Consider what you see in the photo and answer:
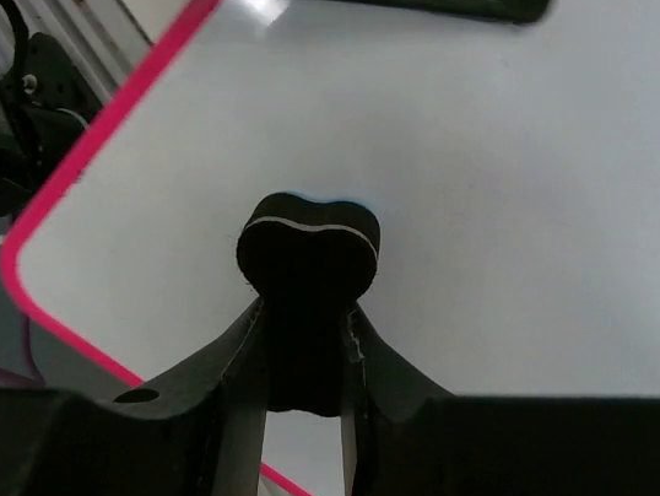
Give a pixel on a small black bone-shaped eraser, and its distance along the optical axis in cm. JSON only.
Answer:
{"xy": [308, 246], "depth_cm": 13.0}

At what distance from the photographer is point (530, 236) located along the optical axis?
0.470 ft

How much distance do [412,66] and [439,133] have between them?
0.019m

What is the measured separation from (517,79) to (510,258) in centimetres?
5.6

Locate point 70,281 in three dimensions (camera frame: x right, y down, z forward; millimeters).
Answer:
(-85, 11, 156)

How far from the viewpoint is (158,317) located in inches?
6.48

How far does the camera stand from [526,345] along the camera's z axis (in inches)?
6.71

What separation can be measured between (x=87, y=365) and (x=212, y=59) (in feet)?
1.163

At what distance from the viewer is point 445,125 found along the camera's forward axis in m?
0.128

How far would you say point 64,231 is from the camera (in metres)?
0.146

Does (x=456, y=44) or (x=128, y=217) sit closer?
(x=456, y=44)

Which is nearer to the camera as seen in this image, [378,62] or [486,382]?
[378,62]

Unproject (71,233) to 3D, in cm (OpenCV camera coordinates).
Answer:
(-7.9, -0.4, 14.6)

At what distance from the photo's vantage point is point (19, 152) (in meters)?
0.263

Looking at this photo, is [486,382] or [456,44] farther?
[486,382]

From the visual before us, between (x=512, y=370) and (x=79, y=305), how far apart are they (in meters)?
0.155

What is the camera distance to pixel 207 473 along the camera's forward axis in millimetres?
63

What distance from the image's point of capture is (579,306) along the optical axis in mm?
162
